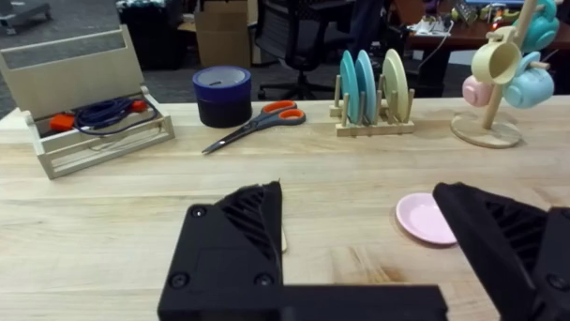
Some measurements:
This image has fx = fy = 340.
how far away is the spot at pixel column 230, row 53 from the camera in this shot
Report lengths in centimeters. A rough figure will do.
About 309 centimeters.
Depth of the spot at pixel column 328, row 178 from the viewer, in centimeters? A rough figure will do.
Maybe 47 centimeters.
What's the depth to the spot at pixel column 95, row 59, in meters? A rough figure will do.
Its depth is about 0.53 meters.
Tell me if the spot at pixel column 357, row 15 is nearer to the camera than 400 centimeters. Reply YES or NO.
YES
